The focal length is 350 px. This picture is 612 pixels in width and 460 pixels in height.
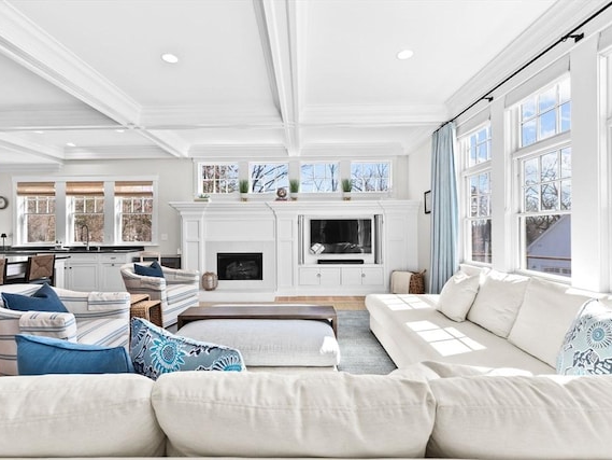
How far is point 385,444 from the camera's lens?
0.75m

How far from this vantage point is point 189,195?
6.12m

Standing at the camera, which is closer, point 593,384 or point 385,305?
point 593,384

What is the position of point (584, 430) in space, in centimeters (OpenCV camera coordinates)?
(59, 42, 75)

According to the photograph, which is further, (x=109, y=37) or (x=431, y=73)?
(x=431, y=73)

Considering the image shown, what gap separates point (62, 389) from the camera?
2.62 ft

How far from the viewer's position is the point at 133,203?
20.3ft

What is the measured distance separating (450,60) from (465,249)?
83.3 inches

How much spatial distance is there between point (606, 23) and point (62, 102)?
497 centimetres

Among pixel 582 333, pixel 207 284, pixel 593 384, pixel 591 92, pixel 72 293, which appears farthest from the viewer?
pixel 207 284

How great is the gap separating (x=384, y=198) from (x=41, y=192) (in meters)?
6.26

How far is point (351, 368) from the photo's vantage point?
9.16 feet

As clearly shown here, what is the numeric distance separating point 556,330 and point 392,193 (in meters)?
4.38

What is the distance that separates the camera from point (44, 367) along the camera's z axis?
1.06 m

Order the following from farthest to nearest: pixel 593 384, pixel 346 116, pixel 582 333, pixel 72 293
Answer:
pixel 346 116 → pixel 72 293 → pixel 582 333 → pixel 593 384

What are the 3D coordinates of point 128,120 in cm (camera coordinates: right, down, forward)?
(-207, -128, 397)

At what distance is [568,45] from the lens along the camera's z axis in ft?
7.92

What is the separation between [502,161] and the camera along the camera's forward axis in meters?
3.28

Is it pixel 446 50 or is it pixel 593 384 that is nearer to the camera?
pixel 593 384

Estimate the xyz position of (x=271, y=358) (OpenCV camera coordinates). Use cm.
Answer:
(-23, 85, 229)

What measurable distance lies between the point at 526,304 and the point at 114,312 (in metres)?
3.13

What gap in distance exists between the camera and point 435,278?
4431 mm

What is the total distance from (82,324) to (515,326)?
3.23 meters
